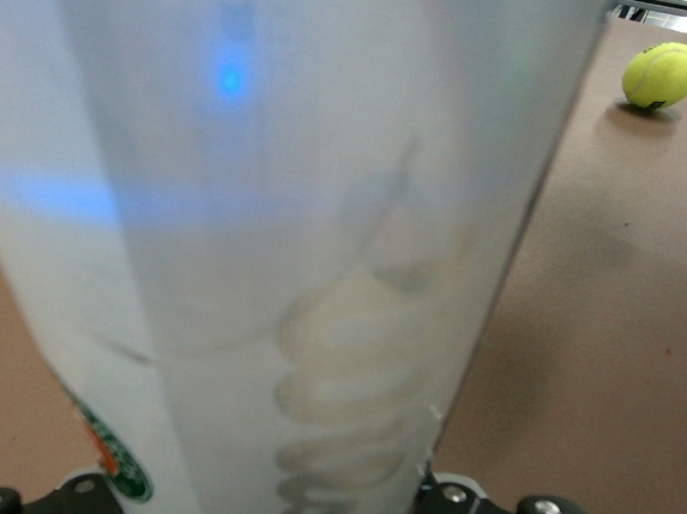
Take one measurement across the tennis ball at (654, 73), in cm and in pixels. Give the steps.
Physical size ≈ 6.5 cm
Edge pixels: (654, 46), (654, 108)
Size in pixels = 108 - 46 = 62 px
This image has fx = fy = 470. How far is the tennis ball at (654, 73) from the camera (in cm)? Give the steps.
Depth = focal length * physical size / size in pixels = 470 * 6.5 / 62 = 49.3 cm
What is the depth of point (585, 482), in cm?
19.2
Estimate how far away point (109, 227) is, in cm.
6.2
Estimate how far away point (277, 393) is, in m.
0.075
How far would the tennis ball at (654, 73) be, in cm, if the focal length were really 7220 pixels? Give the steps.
Depth = focal length * physical size / size in pixels = 7220 * 6.5 / 62 = 756.9 cm
